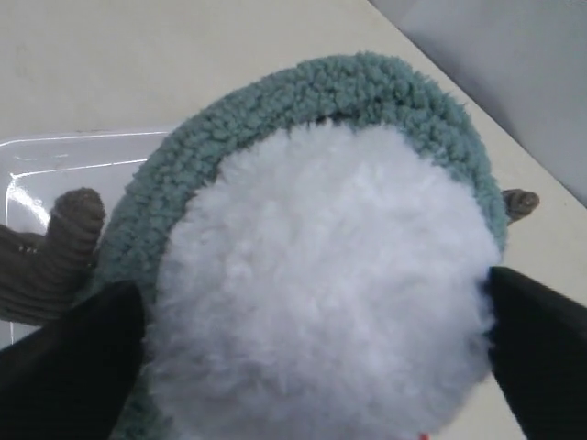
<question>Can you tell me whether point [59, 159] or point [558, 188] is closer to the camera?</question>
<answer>point [59, 159]</answer>
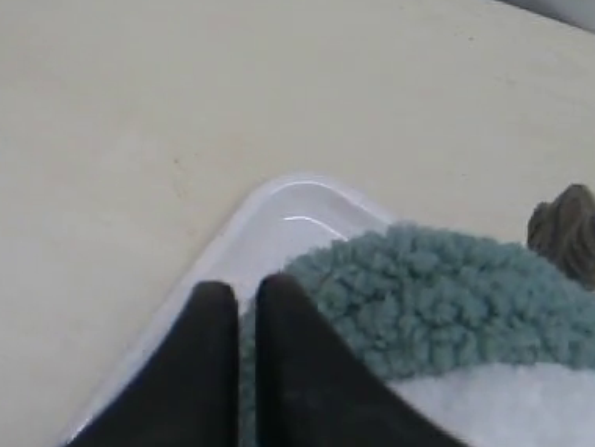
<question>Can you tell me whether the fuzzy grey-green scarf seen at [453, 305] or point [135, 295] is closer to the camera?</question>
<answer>the fuzzy grey-green scarf seen at [453, 305]</answer>
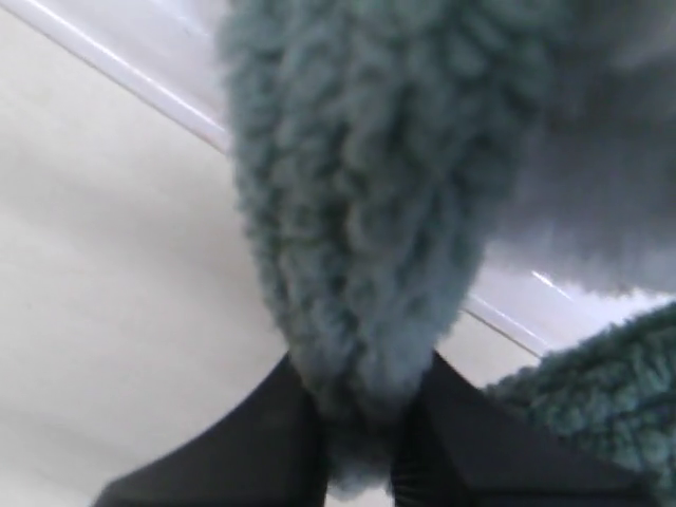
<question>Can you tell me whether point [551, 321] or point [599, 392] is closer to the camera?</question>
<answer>point [599, 392]</answer>
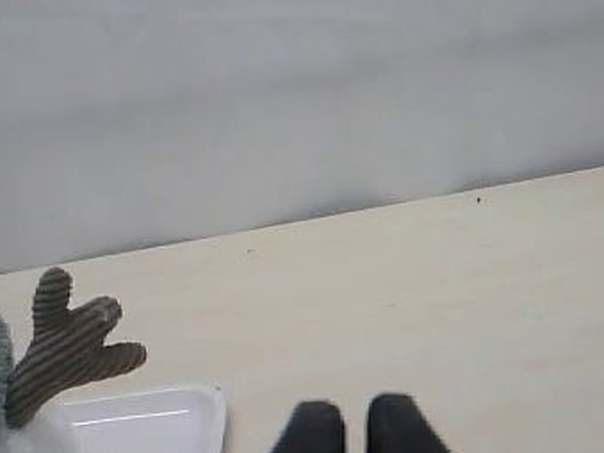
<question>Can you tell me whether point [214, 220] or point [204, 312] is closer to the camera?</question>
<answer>point [204, 312]</answer>
